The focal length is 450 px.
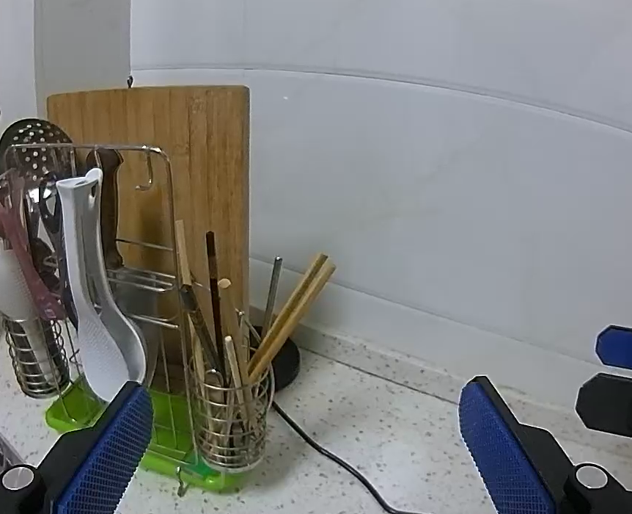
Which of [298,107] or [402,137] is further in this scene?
[298,107]

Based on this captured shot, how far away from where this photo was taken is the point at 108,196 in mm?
361

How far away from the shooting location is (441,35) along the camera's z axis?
478mm

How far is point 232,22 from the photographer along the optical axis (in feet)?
1.968

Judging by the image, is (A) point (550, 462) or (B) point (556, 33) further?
(B) point (556, 33)

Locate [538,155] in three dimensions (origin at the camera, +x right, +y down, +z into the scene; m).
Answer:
(0.259, -0.120, 0.475)

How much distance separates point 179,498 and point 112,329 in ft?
0.788

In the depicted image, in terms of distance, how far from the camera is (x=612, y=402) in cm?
11.7

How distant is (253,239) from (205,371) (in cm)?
35.9

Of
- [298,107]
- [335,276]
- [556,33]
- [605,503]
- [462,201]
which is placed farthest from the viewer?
[335,276]

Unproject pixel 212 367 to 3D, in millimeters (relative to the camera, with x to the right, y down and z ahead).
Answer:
(-92, 99, 392)

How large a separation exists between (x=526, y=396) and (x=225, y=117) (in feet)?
1.751

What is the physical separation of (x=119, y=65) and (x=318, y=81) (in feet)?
1.270

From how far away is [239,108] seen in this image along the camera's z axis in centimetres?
37.4

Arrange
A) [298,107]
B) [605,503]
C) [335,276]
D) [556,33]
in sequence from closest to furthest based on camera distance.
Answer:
1. [605,503]
2. [556,33]
3. [298,107]
4. [335,276]

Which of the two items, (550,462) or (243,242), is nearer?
(550,462)

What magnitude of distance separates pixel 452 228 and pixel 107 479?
53.2 centimetres

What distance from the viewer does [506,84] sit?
46.3cm

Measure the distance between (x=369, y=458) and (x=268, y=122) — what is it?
478mm

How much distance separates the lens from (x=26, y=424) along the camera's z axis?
0.504 meters

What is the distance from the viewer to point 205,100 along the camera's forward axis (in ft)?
1.235

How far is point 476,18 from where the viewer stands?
45.0cm

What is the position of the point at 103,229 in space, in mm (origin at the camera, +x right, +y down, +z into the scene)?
(-185, -25, 365)
